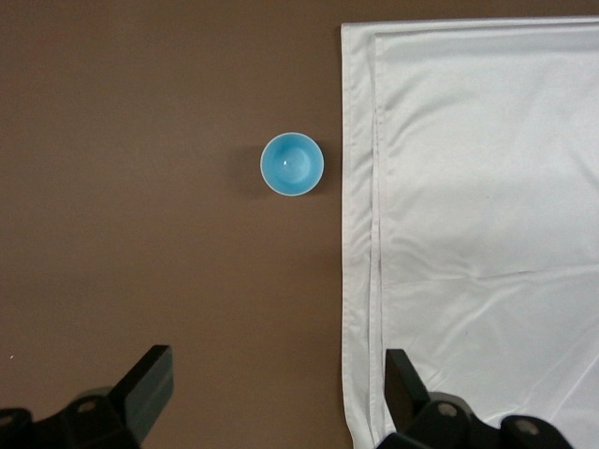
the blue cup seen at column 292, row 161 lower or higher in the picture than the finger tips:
higher
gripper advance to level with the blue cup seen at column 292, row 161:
36.5cm
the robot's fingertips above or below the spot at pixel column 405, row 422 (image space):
above
